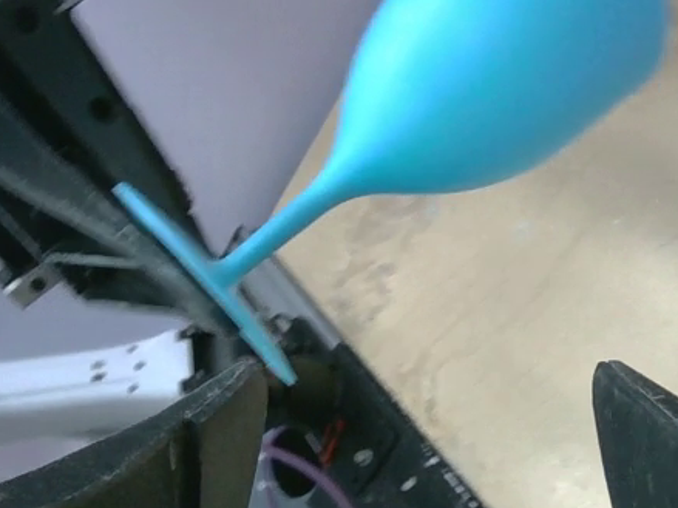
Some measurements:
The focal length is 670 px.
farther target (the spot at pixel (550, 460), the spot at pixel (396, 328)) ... spot at pixel (396, 328)
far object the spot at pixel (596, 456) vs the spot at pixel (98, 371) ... spot at pixel (98, 371)
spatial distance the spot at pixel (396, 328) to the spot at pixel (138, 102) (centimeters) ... 35.8
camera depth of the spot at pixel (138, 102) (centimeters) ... 72.9
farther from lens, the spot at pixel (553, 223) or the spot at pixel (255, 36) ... spot at pixel (255, 36)
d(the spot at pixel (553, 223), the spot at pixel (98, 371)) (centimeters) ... 36.2
